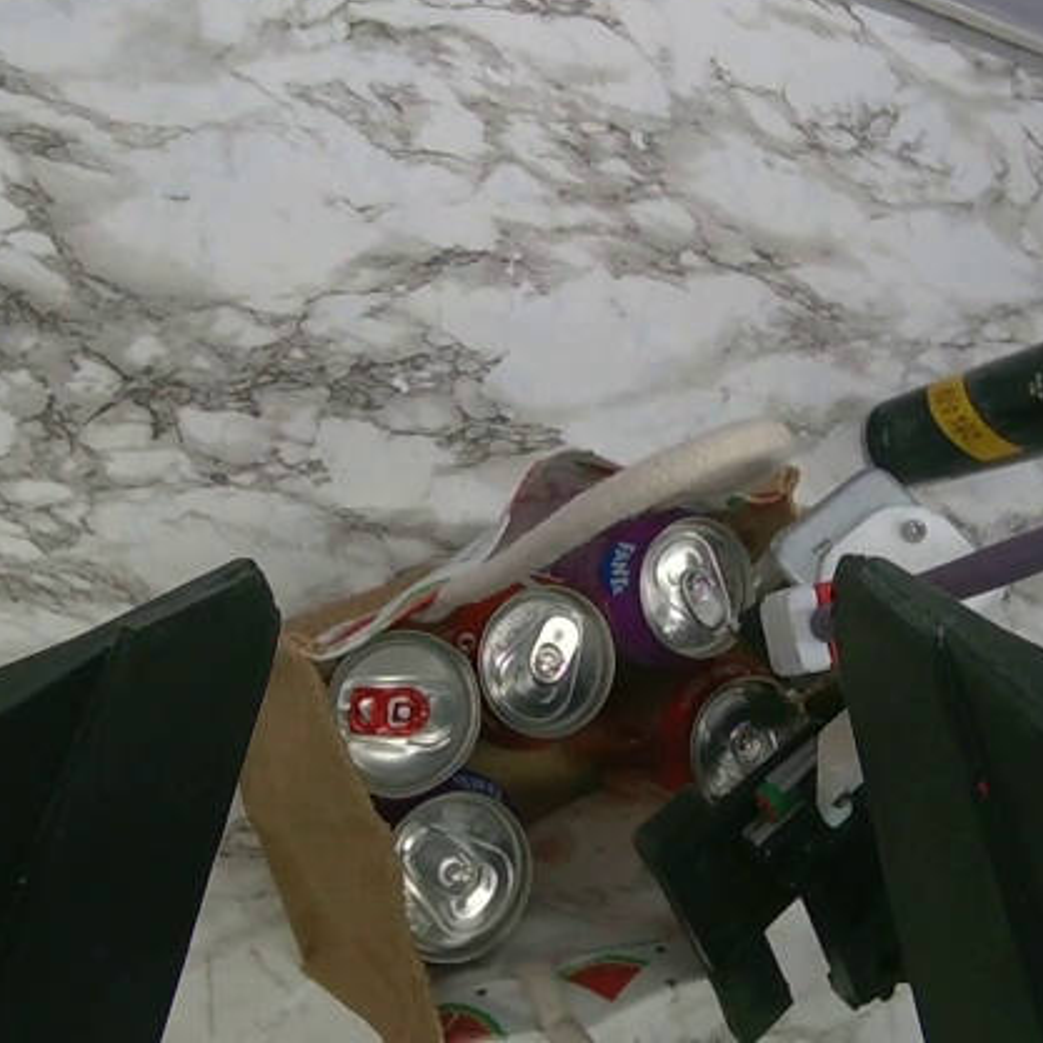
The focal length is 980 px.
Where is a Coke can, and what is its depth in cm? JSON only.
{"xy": [403, 691], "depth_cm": 30.8}
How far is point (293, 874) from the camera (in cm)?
36.5
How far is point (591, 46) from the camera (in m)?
0.552
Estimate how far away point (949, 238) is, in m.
0.658
